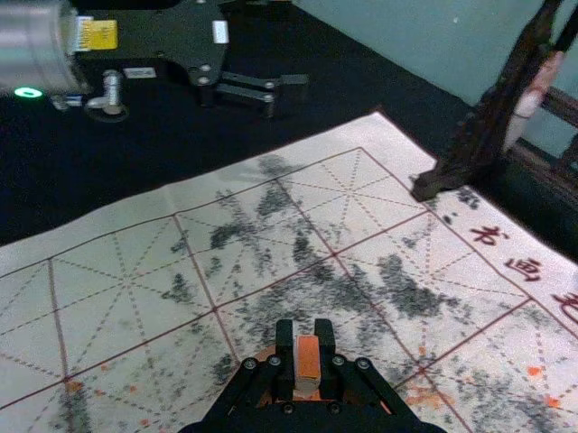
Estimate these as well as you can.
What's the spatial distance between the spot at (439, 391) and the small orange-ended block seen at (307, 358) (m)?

approximately 0.117 meters

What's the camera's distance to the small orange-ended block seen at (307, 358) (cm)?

approximately 13.8 centimeters

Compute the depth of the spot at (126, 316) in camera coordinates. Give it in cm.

approximately 24.3 centimeters

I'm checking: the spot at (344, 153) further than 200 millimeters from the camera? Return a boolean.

true

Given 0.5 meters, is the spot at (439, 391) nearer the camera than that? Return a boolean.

true

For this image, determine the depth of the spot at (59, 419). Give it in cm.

approximately 20.2 centimeters

